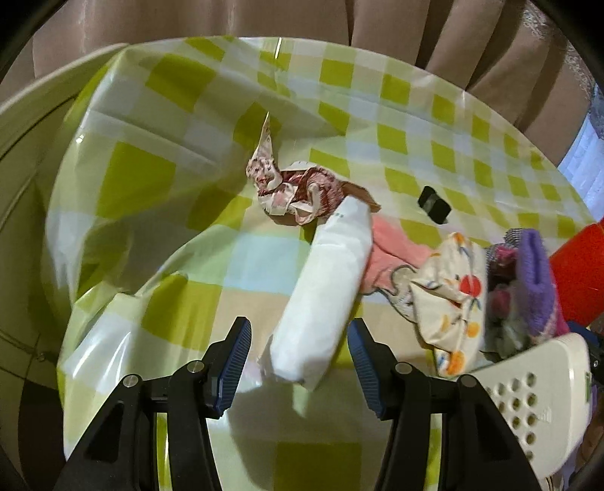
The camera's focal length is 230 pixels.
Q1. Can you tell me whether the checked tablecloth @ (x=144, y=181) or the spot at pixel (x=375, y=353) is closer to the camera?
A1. The spot at pixel (x=375, y=353) is the nearer one.

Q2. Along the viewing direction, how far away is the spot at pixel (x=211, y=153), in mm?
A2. The depth is 192 millimetres.

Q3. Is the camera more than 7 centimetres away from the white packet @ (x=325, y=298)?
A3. yes

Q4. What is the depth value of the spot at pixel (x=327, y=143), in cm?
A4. I'd estimate 30.9 centimetres.

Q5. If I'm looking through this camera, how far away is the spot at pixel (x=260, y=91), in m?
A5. 0.211 metres.

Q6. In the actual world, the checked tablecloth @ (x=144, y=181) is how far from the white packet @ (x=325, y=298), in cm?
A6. Looks like 15.2 centimetres.

